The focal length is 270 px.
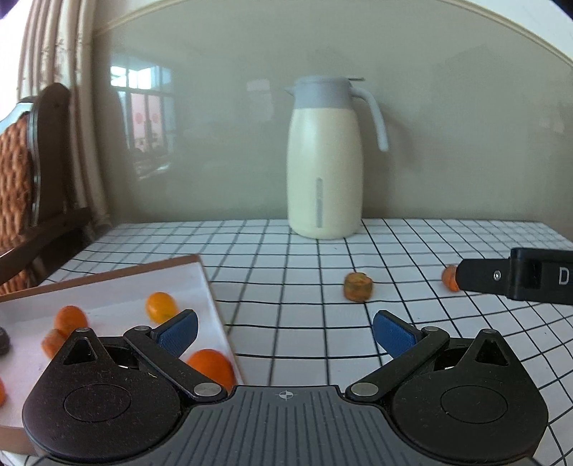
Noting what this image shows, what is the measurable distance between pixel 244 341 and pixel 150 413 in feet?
0.66

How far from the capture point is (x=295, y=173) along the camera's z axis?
0.42 meters

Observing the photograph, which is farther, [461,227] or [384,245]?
[461,227]

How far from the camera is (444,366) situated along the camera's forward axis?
3.16 inches

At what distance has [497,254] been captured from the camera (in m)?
0.36

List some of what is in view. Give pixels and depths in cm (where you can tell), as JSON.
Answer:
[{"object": "cream jug", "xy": [323, 161], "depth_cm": 39.2}, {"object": "checked table", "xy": [286, 251], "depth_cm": 41.3}, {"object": "shallow white box", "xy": [211, 287]}]

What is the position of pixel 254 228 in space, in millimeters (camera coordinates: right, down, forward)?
(-60, -36, 499)

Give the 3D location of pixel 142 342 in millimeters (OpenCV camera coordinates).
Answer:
(-50, 33, 80)

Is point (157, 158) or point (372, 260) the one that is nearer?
point (372, 260)

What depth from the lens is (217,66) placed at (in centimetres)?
45.1

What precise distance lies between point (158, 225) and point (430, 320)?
1.782 feet

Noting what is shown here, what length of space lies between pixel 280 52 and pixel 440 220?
487mm

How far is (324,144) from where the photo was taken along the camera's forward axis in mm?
383

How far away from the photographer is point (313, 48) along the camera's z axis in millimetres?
426

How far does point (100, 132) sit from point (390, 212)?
2.395 ft

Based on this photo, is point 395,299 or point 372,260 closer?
point 395,299

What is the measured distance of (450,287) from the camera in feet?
0.94

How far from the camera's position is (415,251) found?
0.40 metres
